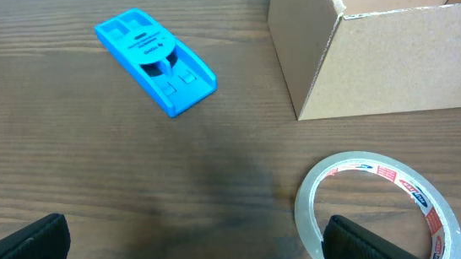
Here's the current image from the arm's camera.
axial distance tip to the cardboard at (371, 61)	105 mm
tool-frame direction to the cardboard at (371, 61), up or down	up
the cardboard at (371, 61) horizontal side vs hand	right
